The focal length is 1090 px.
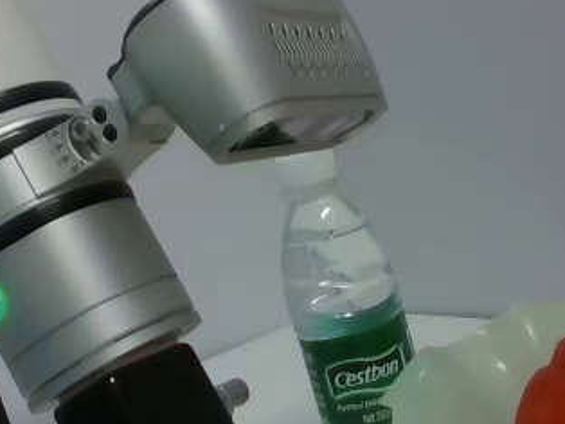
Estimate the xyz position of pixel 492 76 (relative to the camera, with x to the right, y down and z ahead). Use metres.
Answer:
(0.143, -0.092, 0.750)

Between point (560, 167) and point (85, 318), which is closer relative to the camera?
point (85, 318)

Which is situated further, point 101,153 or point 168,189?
point 168,189

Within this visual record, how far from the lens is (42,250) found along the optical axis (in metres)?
0.311

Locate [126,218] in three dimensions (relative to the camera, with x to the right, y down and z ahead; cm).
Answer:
(-4.7, 0.2, 32.8)

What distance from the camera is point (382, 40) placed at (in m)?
0.833

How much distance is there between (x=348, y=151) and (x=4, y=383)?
34.1cm

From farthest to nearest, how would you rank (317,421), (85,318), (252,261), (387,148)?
(252,261)
(387,148)
(317,421)
(85,318)

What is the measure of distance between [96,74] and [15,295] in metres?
0.625

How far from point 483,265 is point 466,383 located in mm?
264

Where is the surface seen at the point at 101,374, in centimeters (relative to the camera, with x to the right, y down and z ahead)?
(-5.1, 4.6, 30.5)

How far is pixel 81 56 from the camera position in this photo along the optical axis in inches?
35.83

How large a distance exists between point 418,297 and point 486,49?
0.775 feet

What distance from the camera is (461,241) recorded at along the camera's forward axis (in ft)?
2.725

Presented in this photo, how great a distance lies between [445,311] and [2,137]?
0.606 m

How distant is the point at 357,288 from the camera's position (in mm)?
561

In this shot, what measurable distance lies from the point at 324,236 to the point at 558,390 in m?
0.148

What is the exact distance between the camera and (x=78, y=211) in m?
0.317

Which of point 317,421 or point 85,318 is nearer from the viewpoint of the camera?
point 85,318

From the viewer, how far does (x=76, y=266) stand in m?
0.311

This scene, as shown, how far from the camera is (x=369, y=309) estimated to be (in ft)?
1.836

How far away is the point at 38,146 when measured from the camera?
0.316m

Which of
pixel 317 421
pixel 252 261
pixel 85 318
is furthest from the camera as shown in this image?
pixel 252 261
